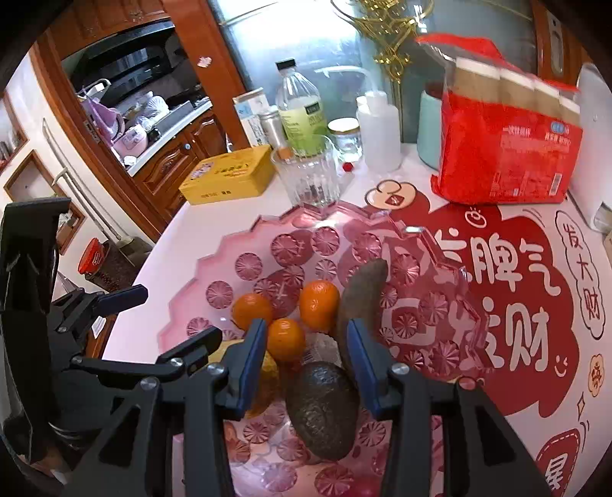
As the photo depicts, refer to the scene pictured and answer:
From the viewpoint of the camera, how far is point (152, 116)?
96.2 centimetres

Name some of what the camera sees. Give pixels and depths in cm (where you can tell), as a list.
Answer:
- red table mat [528,275]
- red plastic package [505,144]
- dark bumpy avocado [323,409]: 13.8 cm
- long brownish-green curved fruit [362,294]: 18.4 cm

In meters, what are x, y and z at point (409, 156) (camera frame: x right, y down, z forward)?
(0.183, -0.190, 0.356)

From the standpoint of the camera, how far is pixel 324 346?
0.215 meters

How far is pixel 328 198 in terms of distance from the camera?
31.8cm

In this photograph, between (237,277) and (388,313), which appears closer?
(388,313)

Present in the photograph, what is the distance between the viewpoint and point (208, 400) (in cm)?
6.0

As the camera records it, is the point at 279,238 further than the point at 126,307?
Yes

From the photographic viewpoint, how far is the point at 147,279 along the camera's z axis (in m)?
0.352

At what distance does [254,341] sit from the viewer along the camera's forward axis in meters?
0.099

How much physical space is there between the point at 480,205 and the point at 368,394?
0.323 metres

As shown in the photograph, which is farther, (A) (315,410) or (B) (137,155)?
(B) (137,155)

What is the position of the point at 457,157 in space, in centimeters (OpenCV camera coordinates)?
(18.5, -13.0, 22.2)

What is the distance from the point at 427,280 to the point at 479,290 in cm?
9.2

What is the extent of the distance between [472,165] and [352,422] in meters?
0.301

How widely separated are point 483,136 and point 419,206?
5.32 inches

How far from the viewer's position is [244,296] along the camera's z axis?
219 mm

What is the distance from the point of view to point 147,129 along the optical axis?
36.35 inches
